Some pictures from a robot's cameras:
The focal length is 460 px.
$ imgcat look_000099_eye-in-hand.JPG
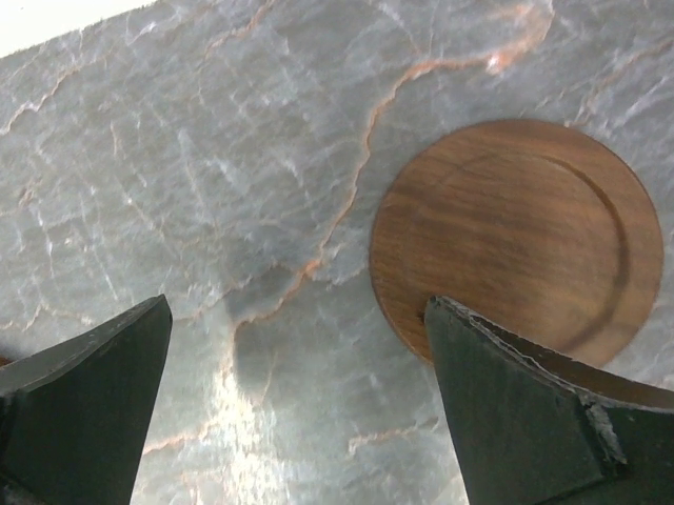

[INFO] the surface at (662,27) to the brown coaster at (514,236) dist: 8 centimetres.
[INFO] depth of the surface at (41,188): 19 centimetres.
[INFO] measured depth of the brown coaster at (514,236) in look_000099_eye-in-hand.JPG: 15 centimetres.
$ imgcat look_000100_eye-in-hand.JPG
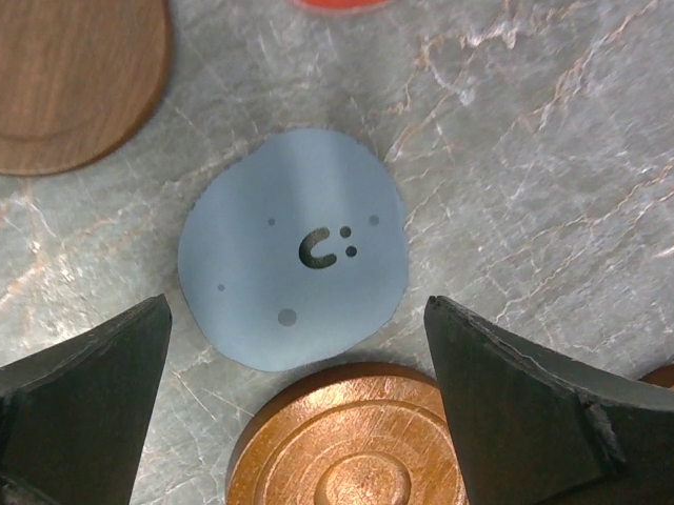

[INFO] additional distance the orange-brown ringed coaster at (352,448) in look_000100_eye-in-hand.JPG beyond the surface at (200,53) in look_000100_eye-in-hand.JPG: 3 centimetres.
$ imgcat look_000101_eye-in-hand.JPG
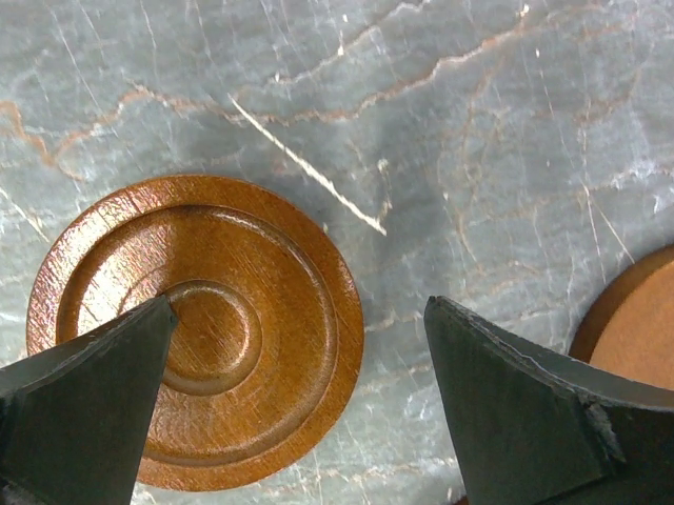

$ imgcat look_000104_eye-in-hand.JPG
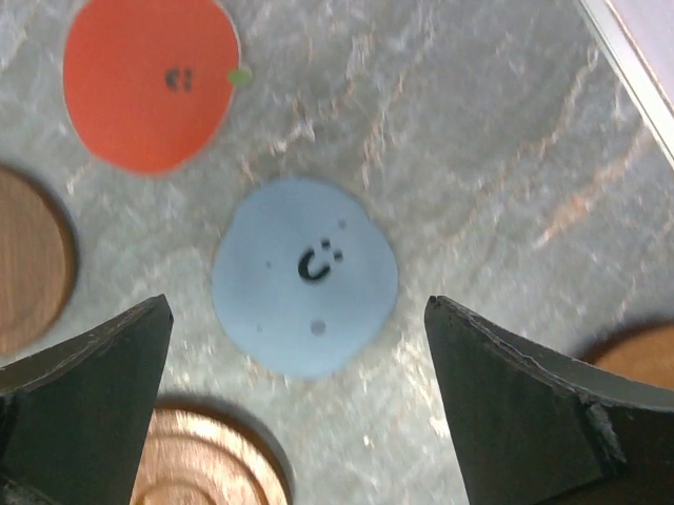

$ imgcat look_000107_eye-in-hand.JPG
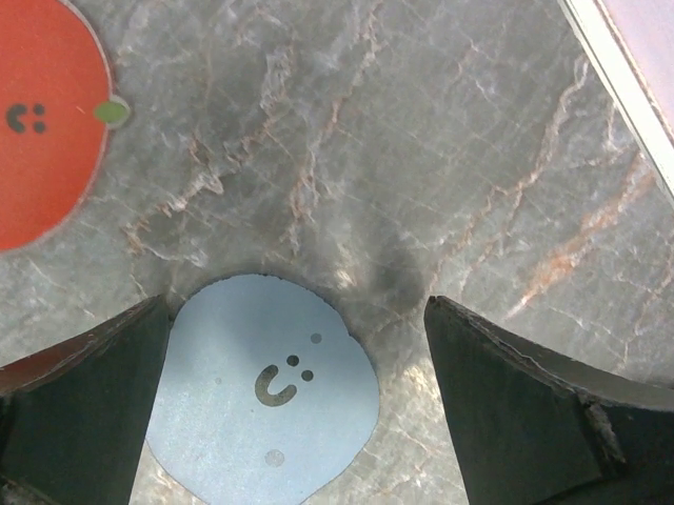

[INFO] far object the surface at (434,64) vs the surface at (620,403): The surface at (434,64).
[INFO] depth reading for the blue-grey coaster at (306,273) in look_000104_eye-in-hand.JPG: 20 centimetres.
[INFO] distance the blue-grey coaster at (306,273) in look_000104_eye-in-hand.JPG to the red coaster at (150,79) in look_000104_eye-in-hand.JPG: 11 centimetres.
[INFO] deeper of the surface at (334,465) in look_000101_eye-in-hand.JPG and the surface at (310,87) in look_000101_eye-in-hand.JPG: The surface at (334,465) in look_000101_eye-in-hand.JPG.
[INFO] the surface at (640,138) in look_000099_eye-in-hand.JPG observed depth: 15 centimetres.
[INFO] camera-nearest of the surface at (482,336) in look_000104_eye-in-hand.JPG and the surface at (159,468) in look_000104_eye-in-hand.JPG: The surface at (482,336) in look_000104_eye-in-hand.JPG.
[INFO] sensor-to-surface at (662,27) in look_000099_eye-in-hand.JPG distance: 15 centimetres.
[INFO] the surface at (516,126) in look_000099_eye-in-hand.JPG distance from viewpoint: 15 centimetres.
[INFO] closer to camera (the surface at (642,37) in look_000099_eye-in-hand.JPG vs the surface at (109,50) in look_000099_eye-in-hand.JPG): The surface at (642,37) in look_000099_eye-in-hand.JPG.
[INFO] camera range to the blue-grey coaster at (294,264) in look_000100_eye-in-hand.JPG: 16 centimetres.
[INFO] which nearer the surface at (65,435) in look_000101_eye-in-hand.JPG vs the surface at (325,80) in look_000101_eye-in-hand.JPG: The surface at (65,435) in look_000101_eye-in-hand.JPG.
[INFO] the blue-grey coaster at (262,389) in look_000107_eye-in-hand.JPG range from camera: 16 centimetres.
